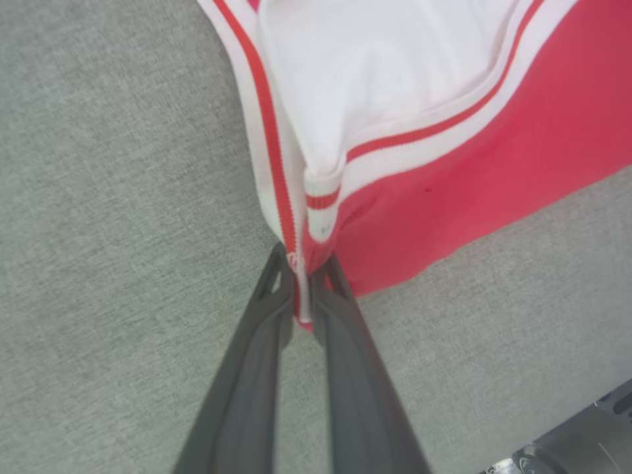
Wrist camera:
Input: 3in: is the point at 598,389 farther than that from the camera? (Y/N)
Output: Y
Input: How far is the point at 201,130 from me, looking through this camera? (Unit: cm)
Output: 11.7cm
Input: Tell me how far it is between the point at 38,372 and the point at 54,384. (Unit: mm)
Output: 8mm
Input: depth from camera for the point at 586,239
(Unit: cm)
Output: 14.9cm
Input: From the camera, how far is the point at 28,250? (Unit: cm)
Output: 11.5cm
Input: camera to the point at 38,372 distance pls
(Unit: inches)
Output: 4.8in
